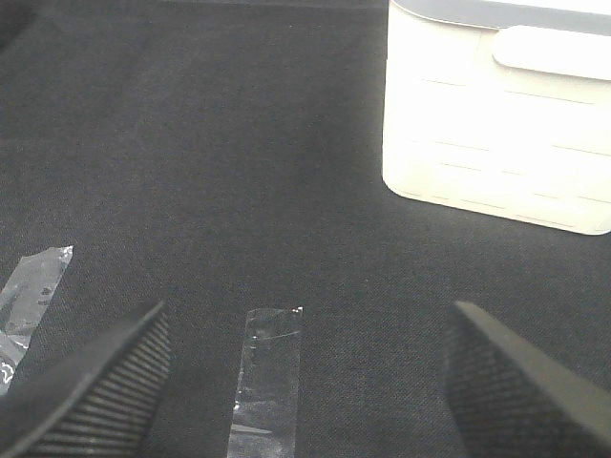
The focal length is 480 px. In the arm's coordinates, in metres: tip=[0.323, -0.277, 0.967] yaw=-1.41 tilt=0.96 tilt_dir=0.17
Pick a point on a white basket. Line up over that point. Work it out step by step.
White basket: at (496, 123)
Going straight down, the gripper lands: below the image
Error right in the image: about 0.146 m
Error up in the image: about 0.214 m
Image right, in the arm's axes = (cos(yaw), sin(yaw)) = (cos(-1.41), sin(-1.41)) = (0.160, -0.987)
Image up, in the arm's axes = (-sin(yaw), cos(yaw)) = (0.987, 0.160)
Move = error right * image right + error up * image up = 0.146 * (0.160, -0.987) + 0.214 * (0.987, 0.160) = (0.235, -0.110) m
New position = tip + move = (0.323, -0.277) + (0.235, -0.110) = (0.558, -0.387) m
Distance to move = sqrt(0.235^2 + (-0.110)^2) = 0.259 m
Lined up already (within 0.02 m)? 0.259 >= 0.02, so no
